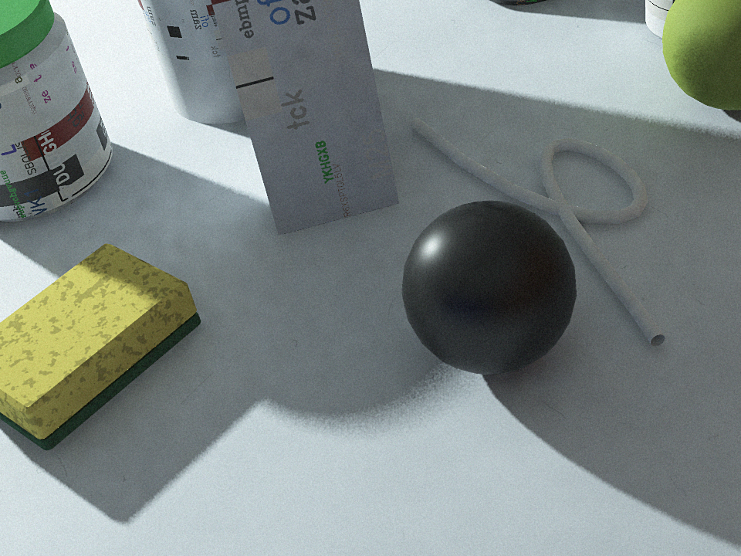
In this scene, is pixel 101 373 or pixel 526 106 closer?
pixel 101 373

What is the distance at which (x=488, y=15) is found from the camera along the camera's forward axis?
0.676 m

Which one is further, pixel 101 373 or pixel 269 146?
pixel 269 146

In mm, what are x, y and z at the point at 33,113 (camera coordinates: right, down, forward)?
(-160, -78, 563)

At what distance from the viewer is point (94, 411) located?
48.6 centimetres

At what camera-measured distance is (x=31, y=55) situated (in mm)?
555

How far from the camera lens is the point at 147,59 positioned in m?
0.707

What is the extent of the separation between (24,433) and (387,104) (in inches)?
10.19

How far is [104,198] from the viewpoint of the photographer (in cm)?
60.4

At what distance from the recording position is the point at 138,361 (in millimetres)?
498

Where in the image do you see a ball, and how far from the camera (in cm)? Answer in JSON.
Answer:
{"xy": [488, 287], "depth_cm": 42.1}

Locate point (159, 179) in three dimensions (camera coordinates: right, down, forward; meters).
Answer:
(-0.109, -0.051, 0.608)

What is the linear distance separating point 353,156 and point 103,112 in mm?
199

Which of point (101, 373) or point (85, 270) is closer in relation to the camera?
point (101, 373)

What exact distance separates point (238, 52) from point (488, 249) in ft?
0.476

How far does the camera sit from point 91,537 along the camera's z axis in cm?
43.9

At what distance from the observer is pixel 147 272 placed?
51.2cm

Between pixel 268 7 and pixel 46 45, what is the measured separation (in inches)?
5.45
